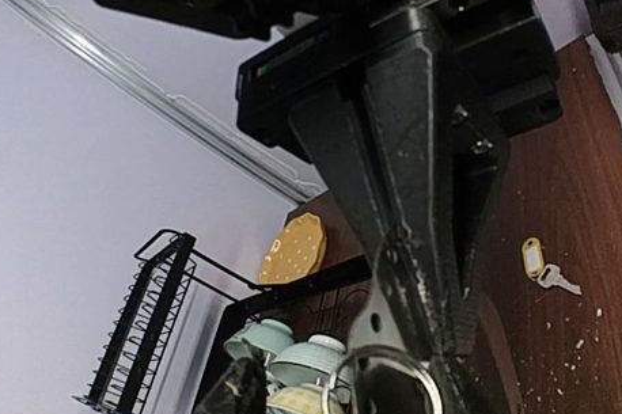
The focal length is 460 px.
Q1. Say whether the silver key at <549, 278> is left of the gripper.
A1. no

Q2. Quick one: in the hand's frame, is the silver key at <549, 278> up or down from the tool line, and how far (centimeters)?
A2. You'd move 21.0 cm down.

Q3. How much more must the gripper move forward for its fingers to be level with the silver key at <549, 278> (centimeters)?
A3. Something like 25.7 cm.

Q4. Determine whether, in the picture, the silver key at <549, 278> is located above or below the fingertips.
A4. In the picture, the silver key at <549, 278> is above the fingertips.

